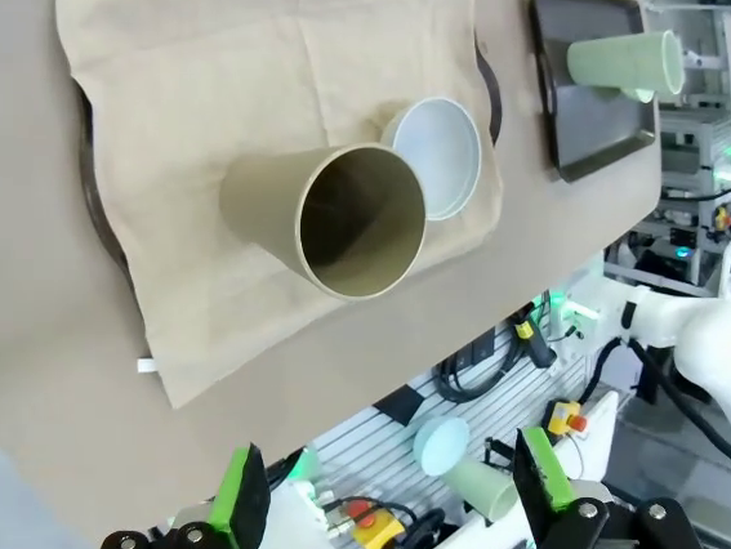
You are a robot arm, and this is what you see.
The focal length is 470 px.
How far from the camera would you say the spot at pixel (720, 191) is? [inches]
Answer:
69.0
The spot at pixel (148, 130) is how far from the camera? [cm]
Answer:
31.3
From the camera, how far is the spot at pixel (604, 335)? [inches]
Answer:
36.4
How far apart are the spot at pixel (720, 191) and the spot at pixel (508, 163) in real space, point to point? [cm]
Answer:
193.5
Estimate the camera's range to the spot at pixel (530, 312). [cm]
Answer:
84.4
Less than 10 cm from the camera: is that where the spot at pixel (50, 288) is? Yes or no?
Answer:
no
